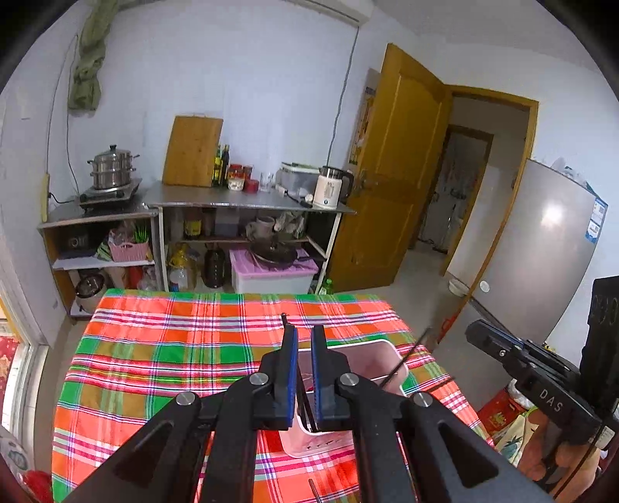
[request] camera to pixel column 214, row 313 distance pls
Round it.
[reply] 48 centimetres.
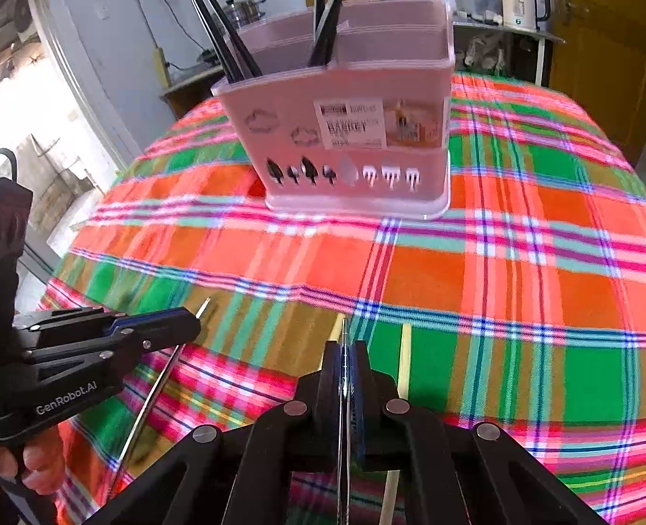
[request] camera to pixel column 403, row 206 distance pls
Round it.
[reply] 19 centimetres.
